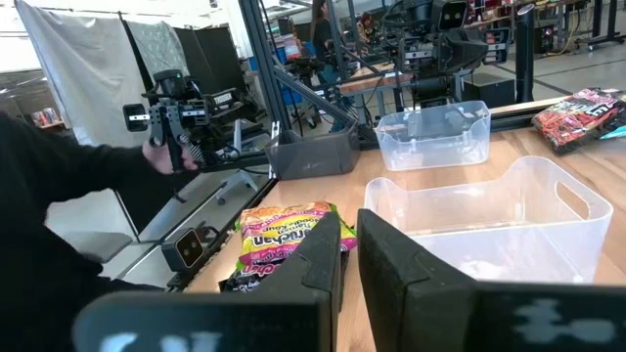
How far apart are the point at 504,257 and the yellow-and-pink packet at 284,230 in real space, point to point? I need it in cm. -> 21.6
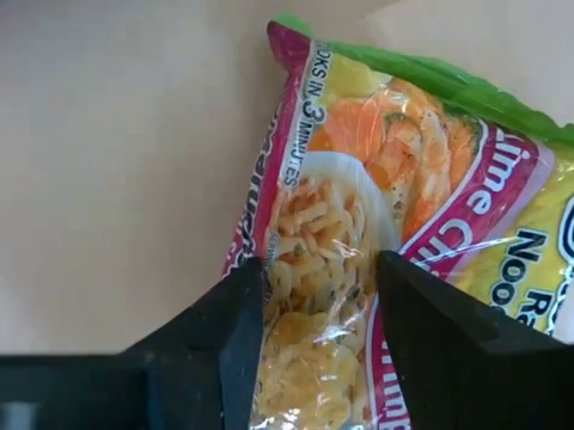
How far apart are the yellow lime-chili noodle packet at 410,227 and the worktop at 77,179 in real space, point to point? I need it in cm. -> 9.5
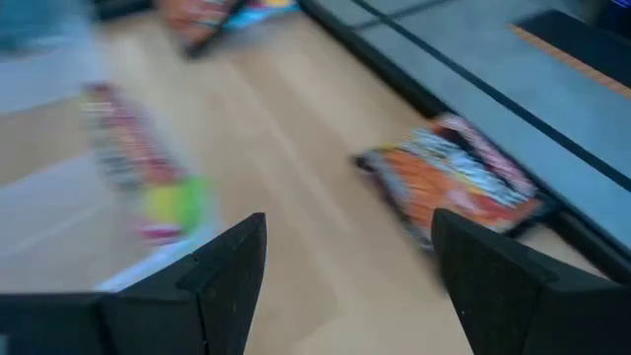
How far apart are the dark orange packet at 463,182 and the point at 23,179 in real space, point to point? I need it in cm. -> 41.1
